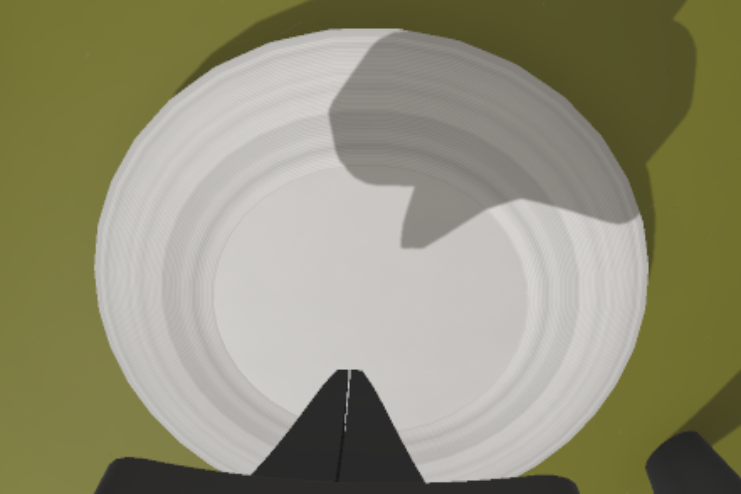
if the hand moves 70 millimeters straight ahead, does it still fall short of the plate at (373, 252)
nope
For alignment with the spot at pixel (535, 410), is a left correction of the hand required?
nope
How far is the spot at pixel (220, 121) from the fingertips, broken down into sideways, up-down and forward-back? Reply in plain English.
50 millimeters to the left, 89 millimeters up and 36 millimeters forward in the gripper frame.
